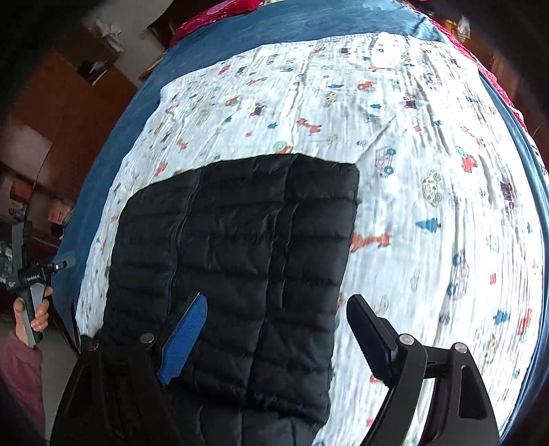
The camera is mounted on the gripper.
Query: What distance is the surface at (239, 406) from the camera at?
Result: About 6.6in from the camera.
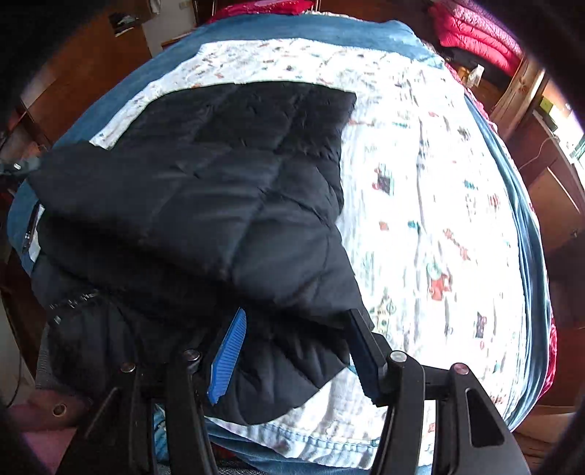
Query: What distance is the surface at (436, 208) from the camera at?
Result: About 9.3in from the camera.
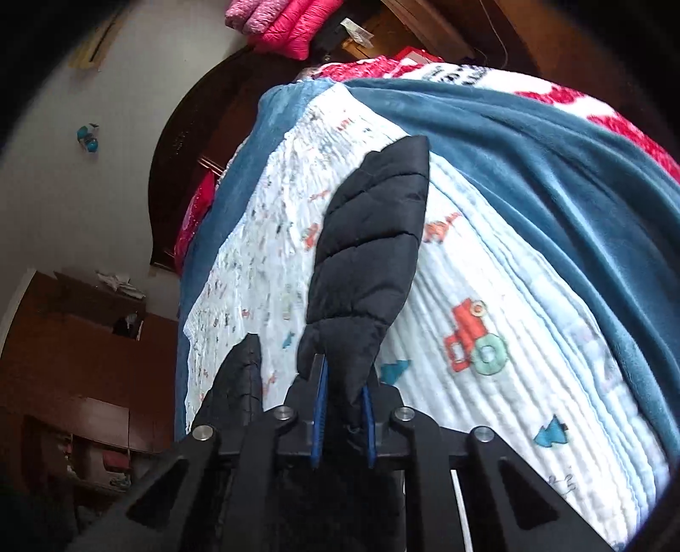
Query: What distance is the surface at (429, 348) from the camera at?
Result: About 5.7in from the camera.
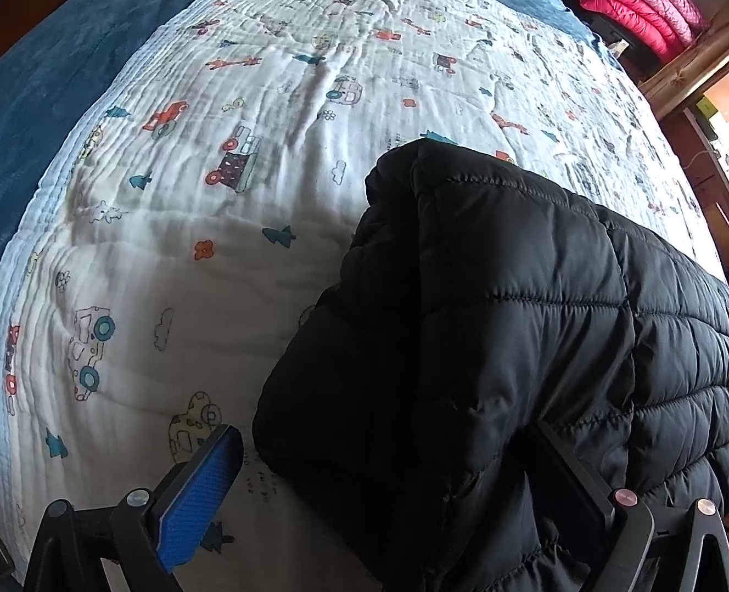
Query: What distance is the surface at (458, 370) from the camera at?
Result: About 3.5in from the camera.
